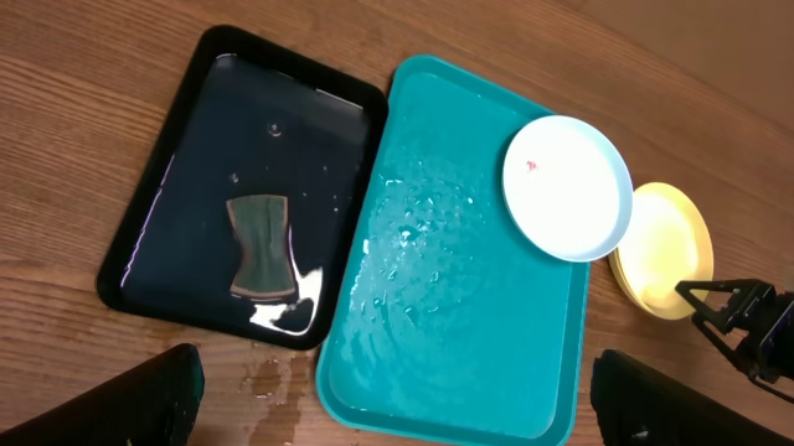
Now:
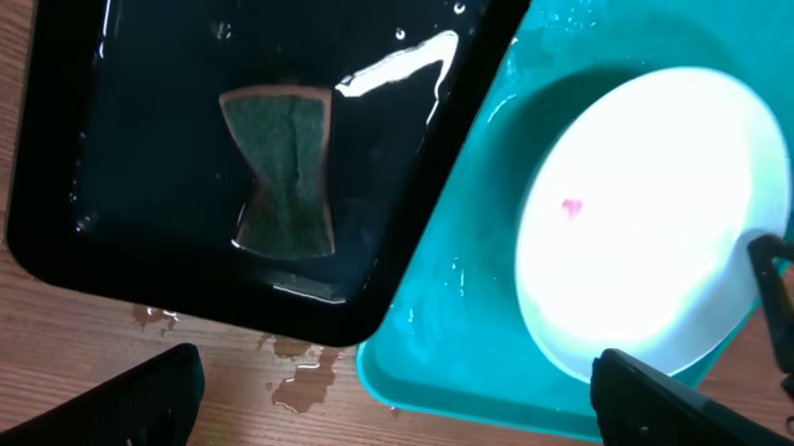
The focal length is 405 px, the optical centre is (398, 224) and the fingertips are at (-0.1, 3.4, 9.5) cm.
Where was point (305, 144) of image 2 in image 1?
[275, 221]
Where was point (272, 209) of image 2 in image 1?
[254, 262]
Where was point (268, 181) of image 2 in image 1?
[253, 245]
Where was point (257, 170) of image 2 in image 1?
[246, 241]
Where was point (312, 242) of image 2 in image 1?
[280, 283]
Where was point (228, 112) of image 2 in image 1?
[232, 206]
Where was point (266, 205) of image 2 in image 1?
[250, 260]
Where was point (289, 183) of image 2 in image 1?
[266, 244]
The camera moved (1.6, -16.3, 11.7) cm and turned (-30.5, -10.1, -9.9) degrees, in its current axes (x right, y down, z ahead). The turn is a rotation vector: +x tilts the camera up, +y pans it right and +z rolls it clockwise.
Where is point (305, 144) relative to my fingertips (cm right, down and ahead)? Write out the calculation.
Match in image 1: (275, 221)
Lens distortion: small
With the camera's turn undone = (275, 221) rotated by (30.5, 10.1, 9.9) degrees = (360, -32)
Parallax in y = -32 − 144 = -176 px
Pixels from centre = -32 − 224 = -256 px
Depth = (focal length × move down − pixels from centre × move ahead) ÷ parallax = (405 × (-16.3) − (-256) × 11.7) ÷ (-176) = (-6601.5 − (-2995.2)) ÷ (-176) = -3606.3 ÷ (-176) = 20.5 cm
Right of the camera = (x − centre x) × depth ÷ focal length = (305 − 398) × 20.5 ÷ 405 = -4.7 cm
Down from the camera = (y − centre y) × depth ÷ focal length = (144 − 224) × 20.5 ÷ 405 = -4.0 cm
Offset = (right, down, depth) − fingertips = (-4.7, -4.0, 20.5) − (-0.1, 3.4, 9.5) = (-4.6, -7.4, 11.0) cm
Between the fingers? no
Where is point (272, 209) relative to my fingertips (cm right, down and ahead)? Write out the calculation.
Match in image 1: (254, 262)
Lens distortion: small
With the camera's turn undone = (254, 262) rotated by (30.5, 10.1, 9.9) degrees = (335, 16)
Parallax in y = 16 − 209 = -193 px
Pixels from centre = 16 − 224 = -208 px
Depth = (focal length × move down − pixels from centre × move ahead) ÷ parallax = (405 × (-16.3) − (-208) × 11.7) ÷ (-193) = (-6601.5 − (-2433.6)) ÷ (-193) = -4167.9 ÷ (-193) = 21.6 cm
Right of the camera = (x − centre x) × depth ÷ focal length = (272 − 398) × 21.6 ÷ 405 = -6.7 cm
Down from the camera = (y − centre y) × depth ÷ focal length = (209 − 224) × 21.6 ÷ 405 = -0.8 cm
Offset = (right, down, depth) − fingertips = (-6.7, -0.8, 21.6) − (-0.1, 3.4, 9.5) = (-6.6, -4.2, 12.1) cm
Between the fingers? no
